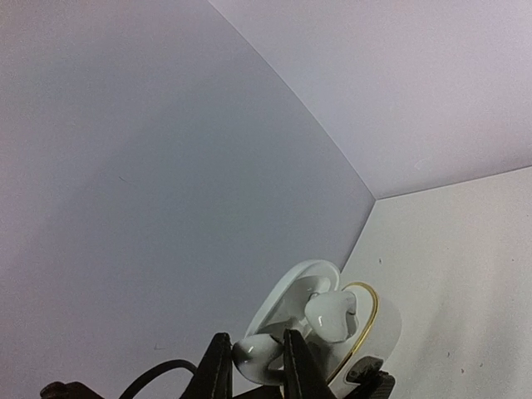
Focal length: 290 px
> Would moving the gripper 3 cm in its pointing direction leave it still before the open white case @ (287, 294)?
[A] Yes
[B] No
[B] No
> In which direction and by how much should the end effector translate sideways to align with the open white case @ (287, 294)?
Right: 11 mm.
